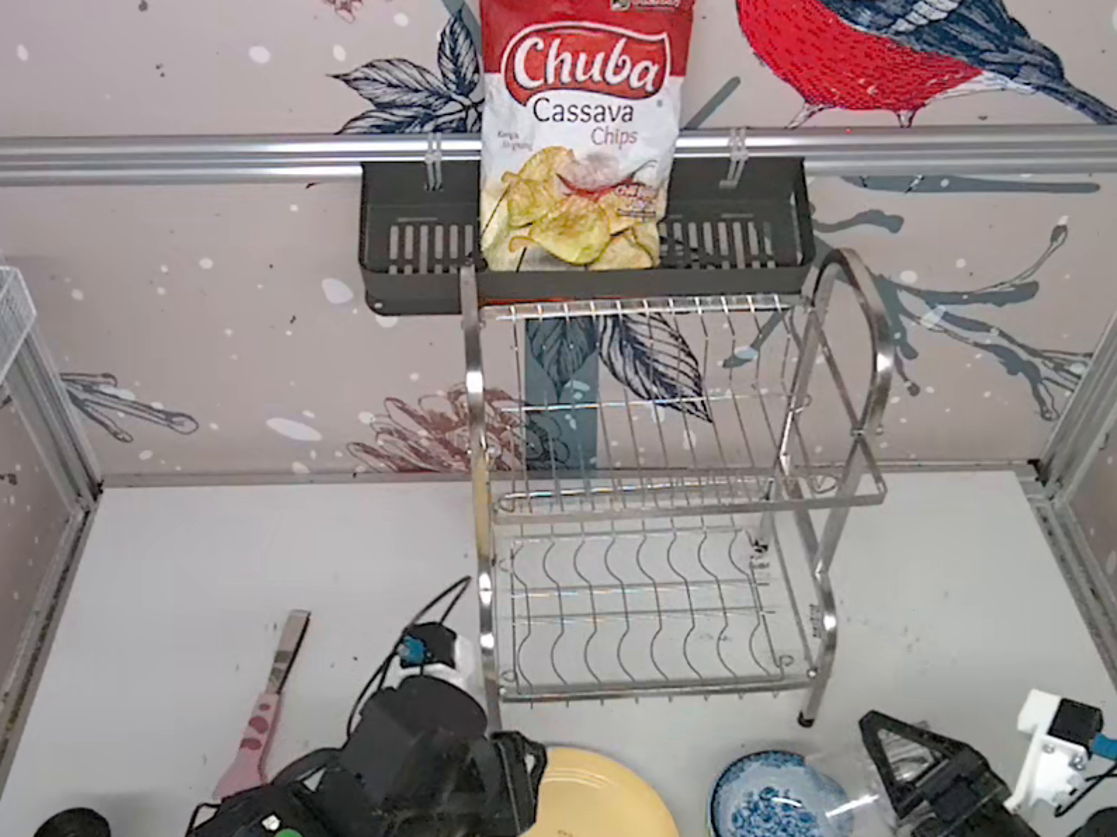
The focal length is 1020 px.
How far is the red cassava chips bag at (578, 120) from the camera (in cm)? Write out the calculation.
True span ≈ 16.6 cm
Edges: (481, 120), (676, 120)
Span in pixels = 676 − 481 = 195 px
Distance = focal length × true span ÷ span in pixels = 1020 × 16.6 ÷ 195 = 86.8 cm
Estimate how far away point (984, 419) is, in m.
1.218
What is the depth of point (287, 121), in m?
0.954
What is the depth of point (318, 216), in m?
1.021
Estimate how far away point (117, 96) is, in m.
0.930
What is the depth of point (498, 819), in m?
0.668
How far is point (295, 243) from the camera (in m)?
1.029
